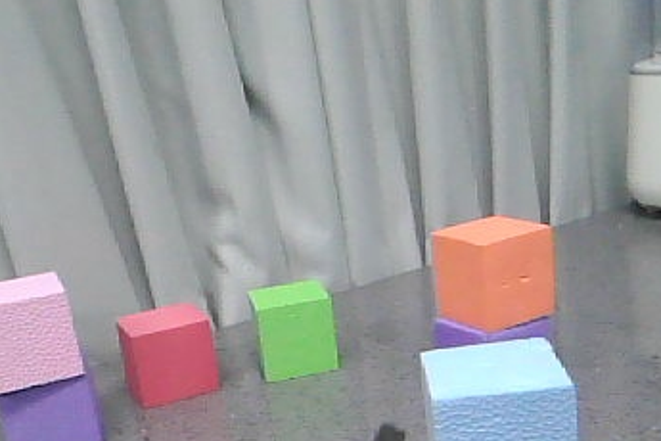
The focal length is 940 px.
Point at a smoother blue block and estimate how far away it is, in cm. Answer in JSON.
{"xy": [502, 399], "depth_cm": 39.2}
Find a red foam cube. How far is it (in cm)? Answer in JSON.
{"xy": [165, 342], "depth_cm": 71.5}
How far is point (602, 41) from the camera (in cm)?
111.8
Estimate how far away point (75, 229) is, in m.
0.79
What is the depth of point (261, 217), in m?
0.90
